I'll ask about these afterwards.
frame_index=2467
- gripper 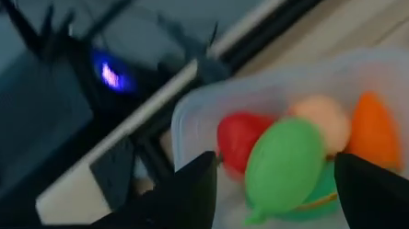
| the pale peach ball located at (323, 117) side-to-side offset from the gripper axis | right 4.6 cm |
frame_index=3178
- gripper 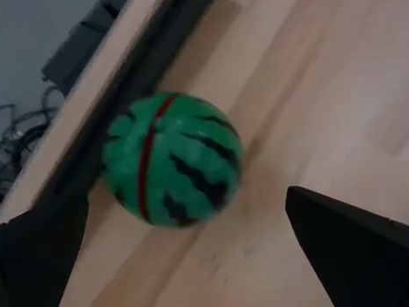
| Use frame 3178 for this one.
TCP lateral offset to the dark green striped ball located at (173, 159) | left 0.7 cm |
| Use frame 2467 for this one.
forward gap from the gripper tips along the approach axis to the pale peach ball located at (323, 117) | 12.0 cm |
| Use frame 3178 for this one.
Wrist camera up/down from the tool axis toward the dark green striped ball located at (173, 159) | up |
